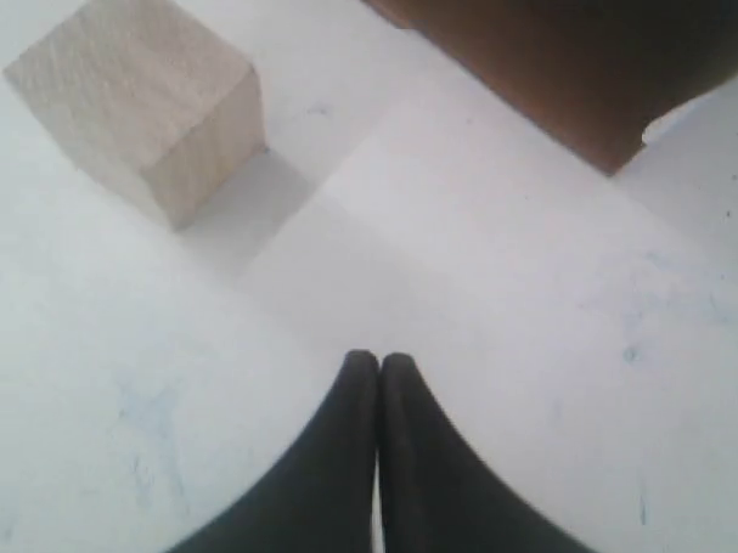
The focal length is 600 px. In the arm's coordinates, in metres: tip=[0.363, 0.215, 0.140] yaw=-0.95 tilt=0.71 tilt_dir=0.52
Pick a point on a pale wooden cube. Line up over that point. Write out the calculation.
Pale wooden cube: pixel (150, 102)
Going straight down, the gripper lands at: (348, 455)
Offset right in the image ~ -0.080 m
Offset up in the image ~ 0.120 m
Image right, in the arm's axes = (cos(yaw), sin(yaw)) = (cos(-0.95), sin(-0.95)) = (0.582, -0.813)
Image up, in the arm's axes = (-sin(yaw), cos(yaw)) = (0.813, 0.582)
Move = offset right * image right + offset up * image up = -0.080 * (0.582, -0.813) + 0.120 * (0.813, 0.582) = (0.051, 0.135) m
Goal = tip + move = (0.363, 0.215) + (0.051, 0.135) = (0.414, 0.350) m
Length of the move = sqrt(0.051**2 + 0.135**2) = 0.144 m
Lined up before moving (within 0.02 m)? 0.144 >= 0.02, so no
